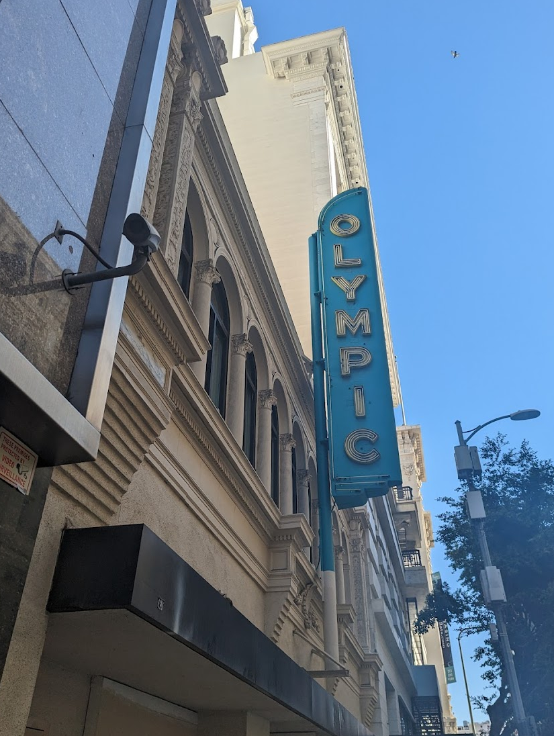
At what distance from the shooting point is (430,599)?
26489 mm

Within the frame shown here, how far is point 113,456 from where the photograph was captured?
585cm

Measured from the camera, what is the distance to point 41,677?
218 inches

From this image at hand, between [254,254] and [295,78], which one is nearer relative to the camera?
[254,254]

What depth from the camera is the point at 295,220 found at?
2947 centimetres

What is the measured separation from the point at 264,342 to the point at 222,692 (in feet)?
25.5

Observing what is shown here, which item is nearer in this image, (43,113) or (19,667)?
(19,667)

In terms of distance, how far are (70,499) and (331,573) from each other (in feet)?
29.5

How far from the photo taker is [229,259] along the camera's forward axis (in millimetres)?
11781

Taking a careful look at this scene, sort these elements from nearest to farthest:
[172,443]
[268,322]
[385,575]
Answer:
[172,443], [268,322], [385,575]

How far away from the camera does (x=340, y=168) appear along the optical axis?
35273 mm

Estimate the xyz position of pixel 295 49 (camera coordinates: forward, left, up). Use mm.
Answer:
(34520, -927, 16296)

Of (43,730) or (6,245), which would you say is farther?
(43,730)

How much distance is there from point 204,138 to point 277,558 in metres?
7.16

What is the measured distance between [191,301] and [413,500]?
4595 centimetres

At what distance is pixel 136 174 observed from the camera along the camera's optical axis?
6176 mm

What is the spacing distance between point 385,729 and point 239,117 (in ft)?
91.7

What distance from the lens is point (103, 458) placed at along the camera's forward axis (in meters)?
5.72

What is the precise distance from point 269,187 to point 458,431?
1789 centimetres

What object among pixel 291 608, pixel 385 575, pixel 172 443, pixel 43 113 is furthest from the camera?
pixel 385 575

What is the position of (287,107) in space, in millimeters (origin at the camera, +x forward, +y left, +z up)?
(33590, -502, 13001)

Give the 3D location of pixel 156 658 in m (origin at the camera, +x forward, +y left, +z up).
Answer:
(5.58, 1.01, -2.44)

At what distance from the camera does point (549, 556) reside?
23.6 meters
